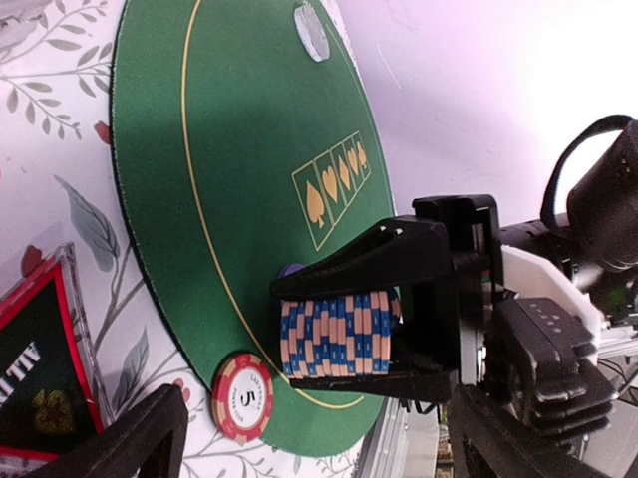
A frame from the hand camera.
The camera is separated from pixel (94, 402) by 73 millimetres.
The z-distance from the camera to pixel (28, 297) is 62 millimetres.
Along the optical axis, pixel (436, 70) is offset behind pixel (446, 370) by 388 millimetres.
From where the picture was taken, pixel (143, 270) is about 103 millimetres away.
The distance from the camera to pixel (351, 228) is 310 millimetres.
Judging by eye, pixel (210, 166) is 141 millimetres from the camera.
The vector from pixel (94, 402) to pixel (436, 70) has a length of 619 millimetres.
